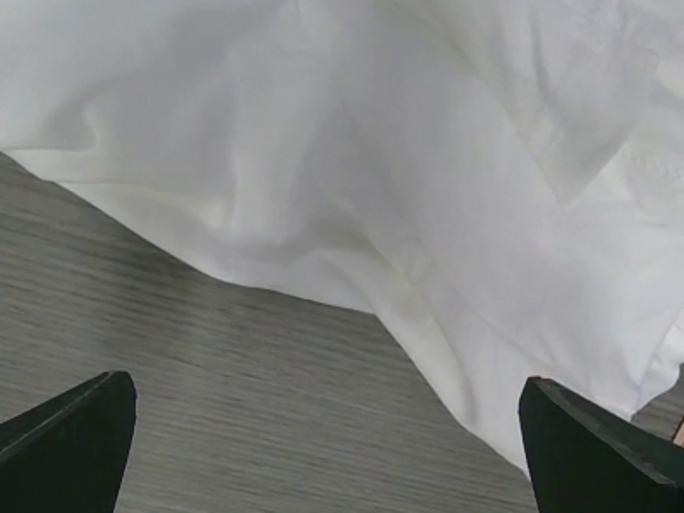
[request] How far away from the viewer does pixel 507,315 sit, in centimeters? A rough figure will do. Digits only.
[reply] 20
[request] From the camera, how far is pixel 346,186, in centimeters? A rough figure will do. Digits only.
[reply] 18
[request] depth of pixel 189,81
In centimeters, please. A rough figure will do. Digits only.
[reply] 18
